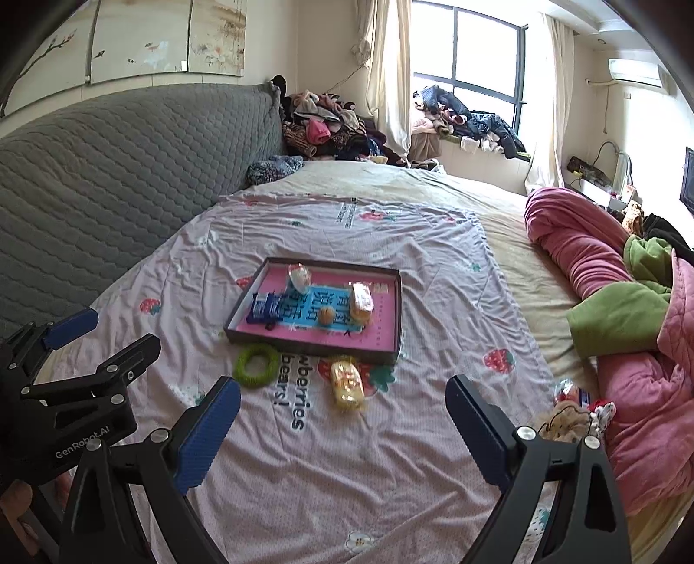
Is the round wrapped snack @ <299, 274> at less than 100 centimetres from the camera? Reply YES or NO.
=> YES
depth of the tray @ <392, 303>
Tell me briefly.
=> About 53.1 centimetres from the camera.
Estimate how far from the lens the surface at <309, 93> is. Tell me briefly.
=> Around 162.1 centimetres.
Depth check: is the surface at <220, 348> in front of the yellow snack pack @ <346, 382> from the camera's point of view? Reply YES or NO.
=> NO
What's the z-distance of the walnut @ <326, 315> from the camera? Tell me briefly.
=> Approximately 47.3 centimetres.
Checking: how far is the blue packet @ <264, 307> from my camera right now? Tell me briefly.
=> 48.6 centimetres.
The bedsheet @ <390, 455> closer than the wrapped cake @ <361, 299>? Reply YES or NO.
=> YES
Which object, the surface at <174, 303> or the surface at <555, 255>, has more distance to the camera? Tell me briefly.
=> The surface at <555, 255> lies farther out.
